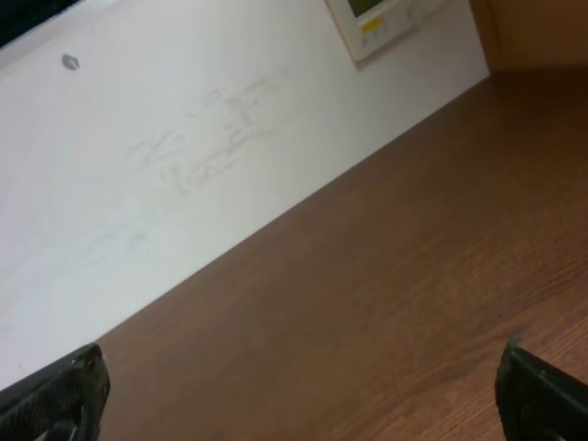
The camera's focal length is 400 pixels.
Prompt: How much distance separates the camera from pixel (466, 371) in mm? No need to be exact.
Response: 266 mm

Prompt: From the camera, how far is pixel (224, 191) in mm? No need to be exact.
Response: 614 mm

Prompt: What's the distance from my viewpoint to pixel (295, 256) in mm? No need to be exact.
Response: 514 mm

